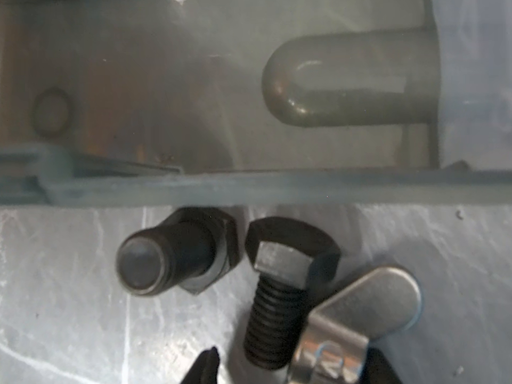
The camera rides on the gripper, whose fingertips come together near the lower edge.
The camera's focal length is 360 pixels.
The separation between the fingertips and the translucent smoky-grey plastic organizer box @ (100, 30) measures 0.113 m.
